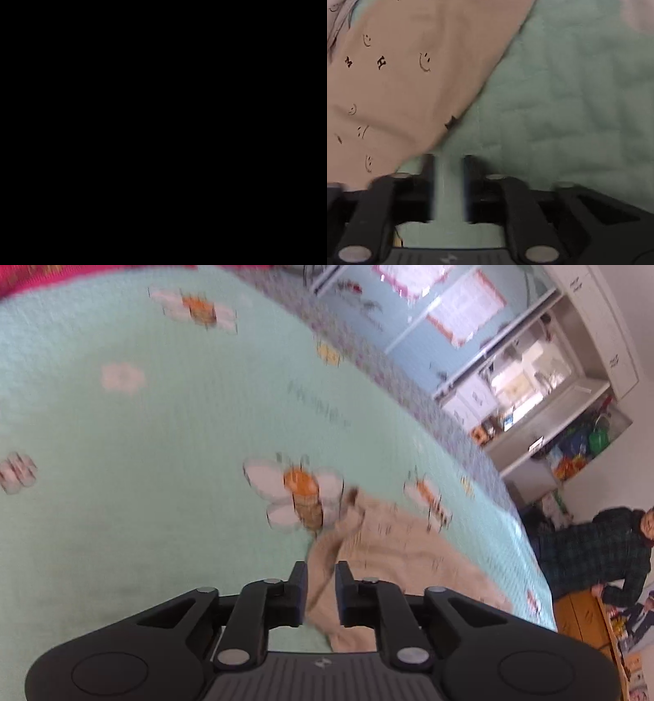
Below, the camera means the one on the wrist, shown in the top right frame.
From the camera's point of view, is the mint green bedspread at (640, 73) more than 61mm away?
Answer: Yes
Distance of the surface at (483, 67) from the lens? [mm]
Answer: 140mm
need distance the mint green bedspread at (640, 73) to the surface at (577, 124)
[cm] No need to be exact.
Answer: 3cm
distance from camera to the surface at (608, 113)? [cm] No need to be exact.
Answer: 12cm
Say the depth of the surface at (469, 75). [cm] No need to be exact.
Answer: 14cm
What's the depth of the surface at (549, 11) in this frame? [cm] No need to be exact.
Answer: 14cm
